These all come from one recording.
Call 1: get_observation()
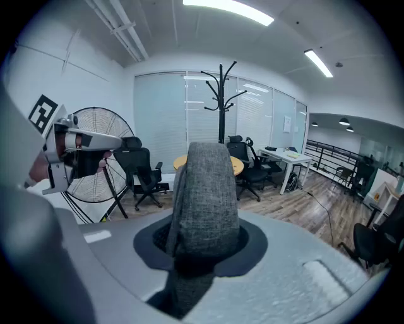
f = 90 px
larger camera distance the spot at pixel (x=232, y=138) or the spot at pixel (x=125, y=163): The spot at pixel (x=232, y=138)
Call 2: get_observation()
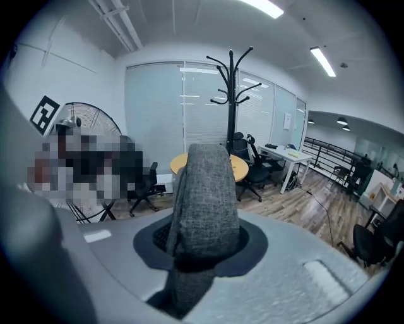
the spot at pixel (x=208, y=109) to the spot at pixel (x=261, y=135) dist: 1.4 m
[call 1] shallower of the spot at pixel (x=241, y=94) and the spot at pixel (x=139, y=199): The spot at pixel (x=139, y=199)
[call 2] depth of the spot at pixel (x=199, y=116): 1.6 m
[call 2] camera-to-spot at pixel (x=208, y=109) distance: 1.6 m
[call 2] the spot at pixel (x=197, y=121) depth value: 1.7 m
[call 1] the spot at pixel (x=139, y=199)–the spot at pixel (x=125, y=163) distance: 0.6 m
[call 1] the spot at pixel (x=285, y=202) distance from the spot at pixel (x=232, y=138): 1.6 m
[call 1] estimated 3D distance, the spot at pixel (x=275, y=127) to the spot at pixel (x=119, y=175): 3.7 m
